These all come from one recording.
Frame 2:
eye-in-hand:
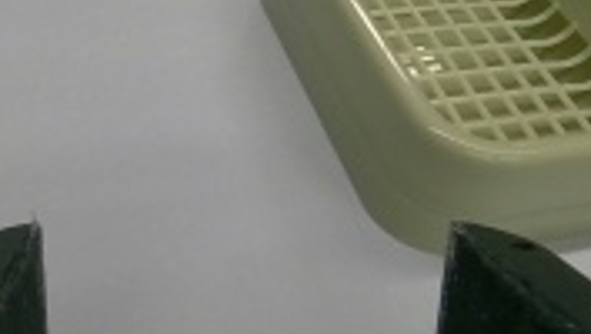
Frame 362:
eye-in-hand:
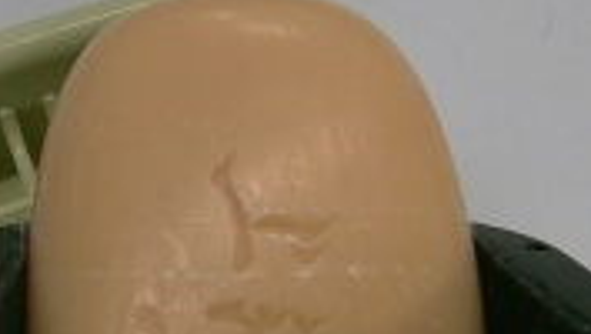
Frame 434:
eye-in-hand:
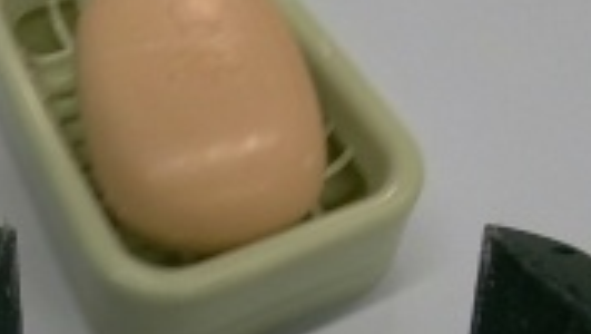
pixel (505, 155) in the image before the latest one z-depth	17 cm.
